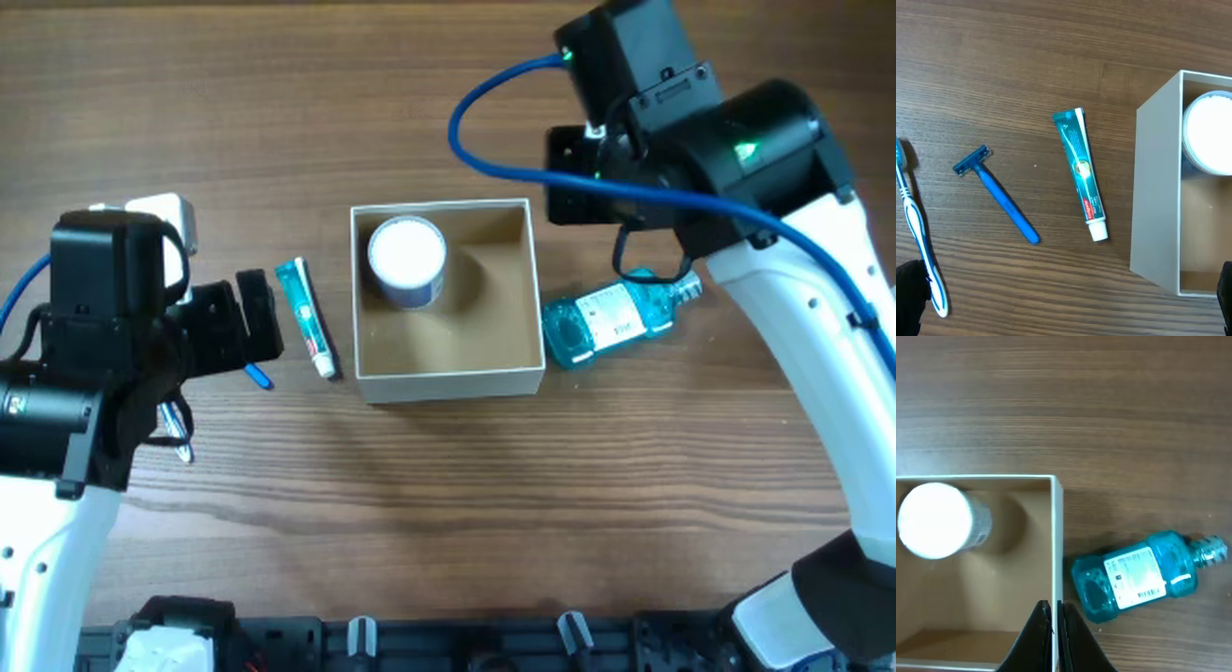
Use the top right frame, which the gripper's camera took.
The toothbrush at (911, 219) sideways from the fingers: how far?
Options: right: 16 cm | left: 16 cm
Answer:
left: 16 cm
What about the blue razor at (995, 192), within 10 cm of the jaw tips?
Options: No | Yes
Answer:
No
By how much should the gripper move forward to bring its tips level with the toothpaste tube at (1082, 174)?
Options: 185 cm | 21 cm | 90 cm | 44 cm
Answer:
21 cm
